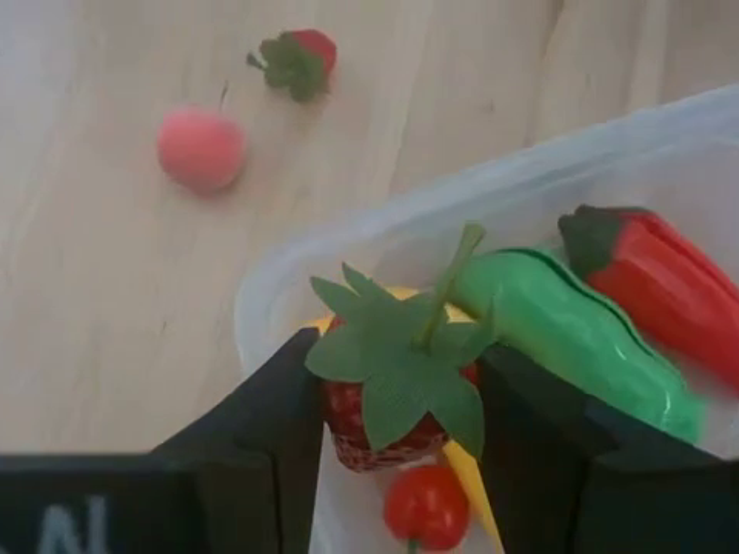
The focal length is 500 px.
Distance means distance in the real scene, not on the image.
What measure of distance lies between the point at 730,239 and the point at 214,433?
20.5 centimetres

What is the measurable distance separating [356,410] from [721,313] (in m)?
0.133

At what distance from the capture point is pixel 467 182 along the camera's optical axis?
0.192 m

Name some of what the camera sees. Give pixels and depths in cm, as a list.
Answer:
- strawberry (385,416): 8.1 cm
- red pepper (676,300): 15.8 cm
- small red ball (425,505): 15.0 cm
- green leafy cap (405,354): 8.7 cm

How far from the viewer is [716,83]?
0.206 m

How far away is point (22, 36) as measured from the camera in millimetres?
195

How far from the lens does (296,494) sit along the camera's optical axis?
0.079 metres

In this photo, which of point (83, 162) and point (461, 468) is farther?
point (83, 162)

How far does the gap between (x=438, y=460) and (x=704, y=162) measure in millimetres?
153

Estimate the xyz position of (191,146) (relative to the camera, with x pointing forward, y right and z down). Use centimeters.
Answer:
(16.8, -6.2, -4.5)

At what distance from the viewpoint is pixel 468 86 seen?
200mm

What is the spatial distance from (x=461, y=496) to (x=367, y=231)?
0.094m

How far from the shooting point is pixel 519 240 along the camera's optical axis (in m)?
0.186

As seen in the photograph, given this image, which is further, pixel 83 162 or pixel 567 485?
pixel 83 162

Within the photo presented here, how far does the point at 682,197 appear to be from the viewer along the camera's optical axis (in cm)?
19.5

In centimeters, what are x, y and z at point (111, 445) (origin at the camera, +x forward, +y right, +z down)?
(16.7, -9.1, 5.9)

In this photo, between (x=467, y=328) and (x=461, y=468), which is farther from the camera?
(x=461, y=468)

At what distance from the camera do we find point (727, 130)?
20.2 cm
